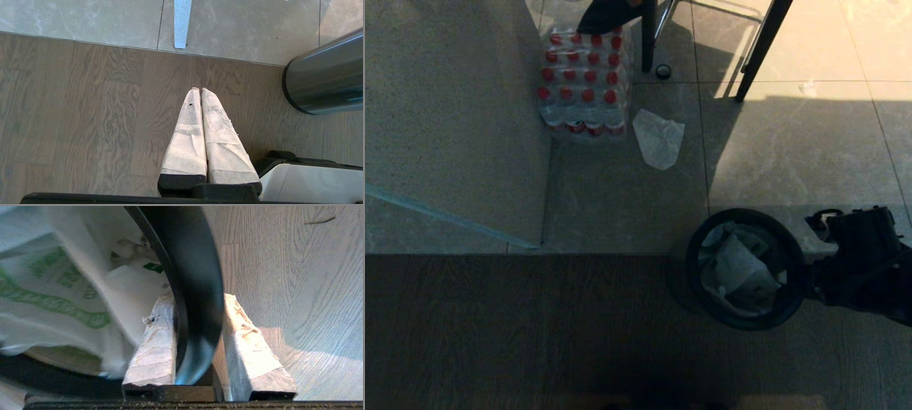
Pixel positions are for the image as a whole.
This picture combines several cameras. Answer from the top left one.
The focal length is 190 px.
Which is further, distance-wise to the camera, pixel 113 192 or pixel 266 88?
pixel 266 88

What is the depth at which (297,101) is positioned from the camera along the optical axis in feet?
2.179

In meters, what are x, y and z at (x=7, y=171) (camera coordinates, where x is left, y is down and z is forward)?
(0.587, 0.235, 0.630)

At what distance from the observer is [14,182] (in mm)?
627

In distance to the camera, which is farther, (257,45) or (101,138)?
(257,45)

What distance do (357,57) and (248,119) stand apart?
341 millimetres

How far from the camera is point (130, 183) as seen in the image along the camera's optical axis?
636 millimetres

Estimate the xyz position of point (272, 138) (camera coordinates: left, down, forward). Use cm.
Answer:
(-32.7, 13.3, 67.1)

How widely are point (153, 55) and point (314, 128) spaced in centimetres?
64.7

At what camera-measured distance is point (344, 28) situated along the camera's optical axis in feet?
2.387

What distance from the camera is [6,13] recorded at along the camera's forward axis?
2.248 feet

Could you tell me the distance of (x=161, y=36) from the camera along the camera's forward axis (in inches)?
27.54

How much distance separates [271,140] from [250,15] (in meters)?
0.478

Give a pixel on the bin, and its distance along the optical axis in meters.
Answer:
[329, 78], 0.518 meters

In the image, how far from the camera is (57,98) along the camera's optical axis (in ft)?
2.155

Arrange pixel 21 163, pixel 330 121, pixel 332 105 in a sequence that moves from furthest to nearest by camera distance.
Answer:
pixel 330 121
pixel 21 163
pixel 332 105

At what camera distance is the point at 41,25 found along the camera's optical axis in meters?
0.685

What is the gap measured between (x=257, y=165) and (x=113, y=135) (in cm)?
50.5
